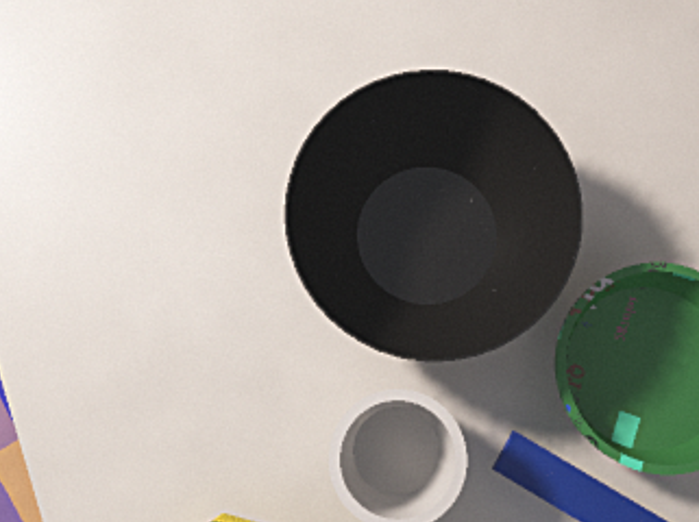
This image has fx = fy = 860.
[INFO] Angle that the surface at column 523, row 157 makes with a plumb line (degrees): 28
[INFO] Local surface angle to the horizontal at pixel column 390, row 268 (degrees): 0
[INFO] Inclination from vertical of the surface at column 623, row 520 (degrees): 90
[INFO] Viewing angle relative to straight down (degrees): 9
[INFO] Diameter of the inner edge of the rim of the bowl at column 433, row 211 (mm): 98
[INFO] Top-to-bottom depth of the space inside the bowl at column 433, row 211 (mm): 45
